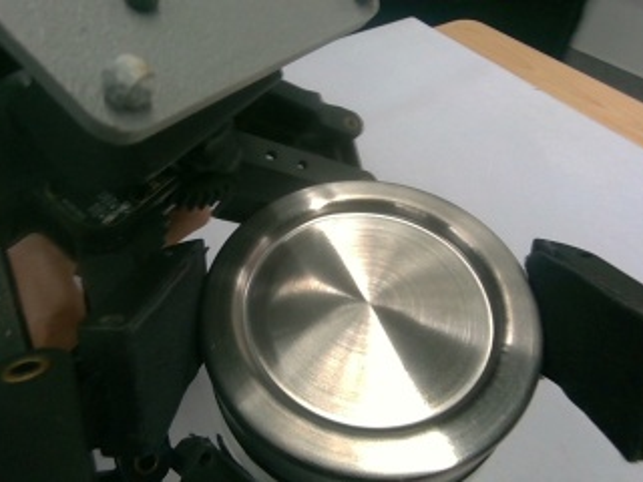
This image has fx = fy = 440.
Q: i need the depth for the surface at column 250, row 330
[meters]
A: 0.08m
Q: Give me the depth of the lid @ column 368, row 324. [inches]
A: 3in
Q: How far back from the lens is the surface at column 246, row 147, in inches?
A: 5in
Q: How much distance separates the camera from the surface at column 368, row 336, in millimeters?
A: 81mm
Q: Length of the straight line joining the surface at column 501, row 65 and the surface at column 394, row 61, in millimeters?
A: 132mm
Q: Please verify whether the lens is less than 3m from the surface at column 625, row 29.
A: yes
